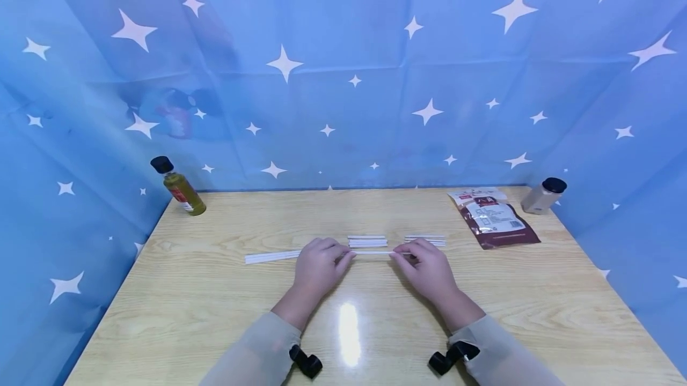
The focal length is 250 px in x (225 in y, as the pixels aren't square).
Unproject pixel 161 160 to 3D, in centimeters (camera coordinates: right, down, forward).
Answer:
(-35.8, -7.3, 52.0)

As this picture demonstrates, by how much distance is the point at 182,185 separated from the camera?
22.72 inches

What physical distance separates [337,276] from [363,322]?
0.102 meters

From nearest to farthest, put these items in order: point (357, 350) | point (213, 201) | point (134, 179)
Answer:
point (357, 350)
point (134, 179)
point (213, 201)

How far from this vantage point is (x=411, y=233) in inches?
23.61

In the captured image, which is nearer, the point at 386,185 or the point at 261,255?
the point at 261,255

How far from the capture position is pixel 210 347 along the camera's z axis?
0.440m

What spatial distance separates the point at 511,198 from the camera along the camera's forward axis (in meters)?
0.677

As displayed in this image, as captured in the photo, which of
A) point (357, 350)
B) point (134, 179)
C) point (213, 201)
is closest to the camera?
point (357, 350)

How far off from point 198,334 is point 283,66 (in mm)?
548

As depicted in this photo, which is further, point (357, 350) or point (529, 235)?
point (529, 235)

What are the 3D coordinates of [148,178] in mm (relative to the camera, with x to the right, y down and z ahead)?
(-448, -38, 604)

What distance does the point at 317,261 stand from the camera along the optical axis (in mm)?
460

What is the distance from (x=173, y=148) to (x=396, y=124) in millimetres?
516

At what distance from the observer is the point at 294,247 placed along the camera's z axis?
57.7 cm

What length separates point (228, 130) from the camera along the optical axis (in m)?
0.555

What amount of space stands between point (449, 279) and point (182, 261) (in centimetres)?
55.0

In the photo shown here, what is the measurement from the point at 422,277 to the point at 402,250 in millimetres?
70

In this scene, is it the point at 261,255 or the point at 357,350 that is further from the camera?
the point at 261,255

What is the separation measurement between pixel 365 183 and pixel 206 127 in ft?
1.343

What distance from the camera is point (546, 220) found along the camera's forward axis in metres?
0.620

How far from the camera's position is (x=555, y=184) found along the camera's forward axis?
572mm

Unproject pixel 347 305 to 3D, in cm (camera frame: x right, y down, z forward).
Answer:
(2.2, 24.0, 48.6)
